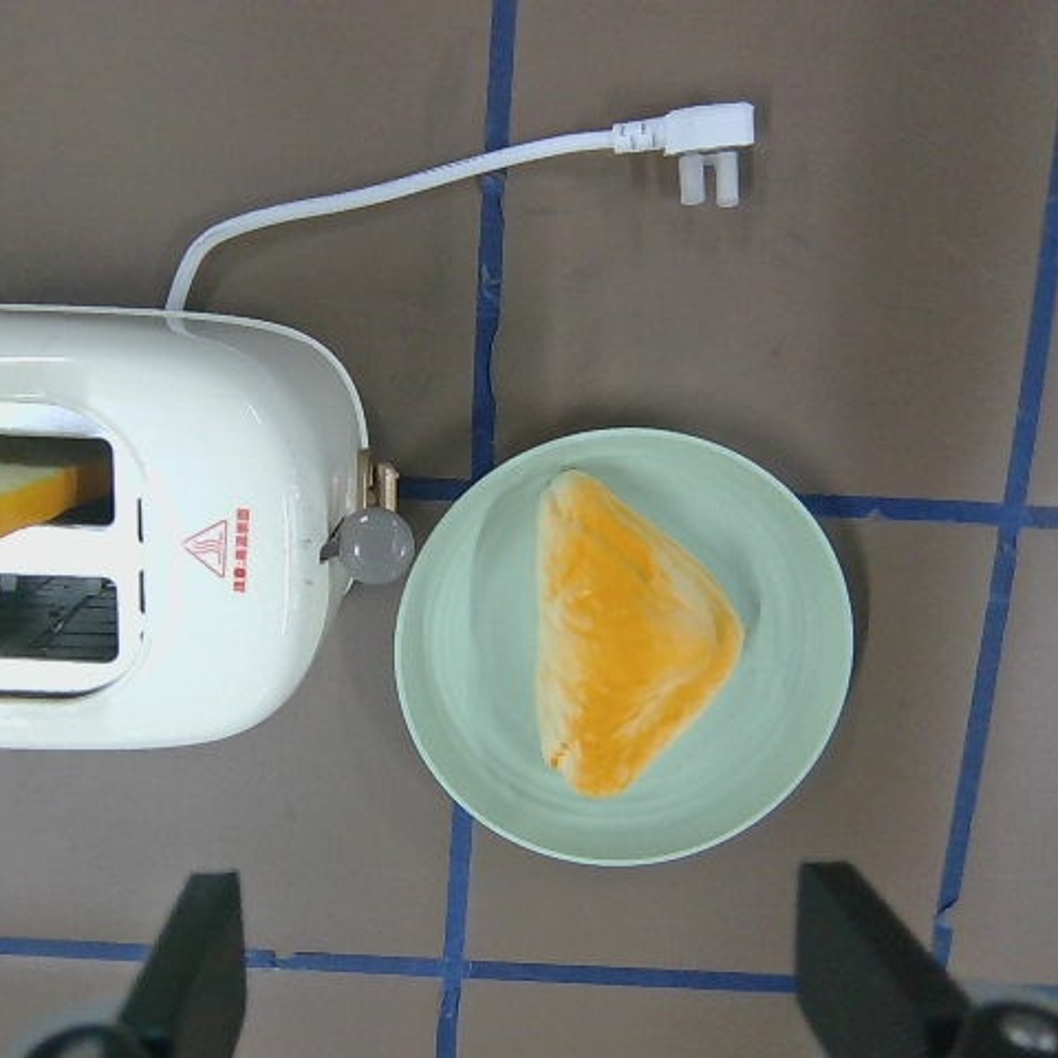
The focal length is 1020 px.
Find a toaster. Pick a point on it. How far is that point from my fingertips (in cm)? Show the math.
Where the fingertips would meet: pixel (515, 905), depth ~ 16.0 cm
Toaster: pixel (157, 616), depth ~ 30.4 cm
Ahead = object depth - fingertip depth = 30.4 - 16.0 = 14.4 cm
Right of the fingertips ~ -9.7 cm
Down from the fingertips ~ -3.2 cm
Straight-line distance = sqrt(ahead**2 + right**2 + down**2) = sqrt(14.4**2 + (-9.7)**2 + (-3.2)**2) = 17.7 cm
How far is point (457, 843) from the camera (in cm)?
48.9
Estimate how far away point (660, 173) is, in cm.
42.8
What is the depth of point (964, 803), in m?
0.484
